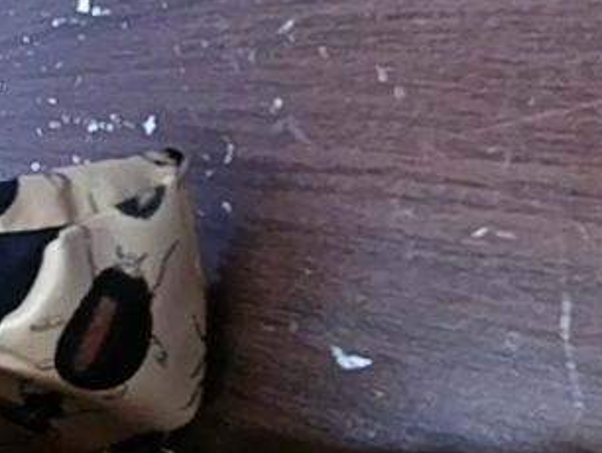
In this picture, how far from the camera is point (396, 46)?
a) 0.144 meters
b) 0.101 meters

b

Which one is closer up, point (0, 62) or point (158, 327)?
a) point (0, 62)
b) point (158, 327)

b

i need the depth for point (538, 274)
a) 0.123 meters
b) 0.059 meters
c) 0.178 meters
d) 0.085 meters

d

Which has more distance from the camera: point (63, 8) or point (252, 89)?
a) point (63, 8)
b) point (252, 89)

a

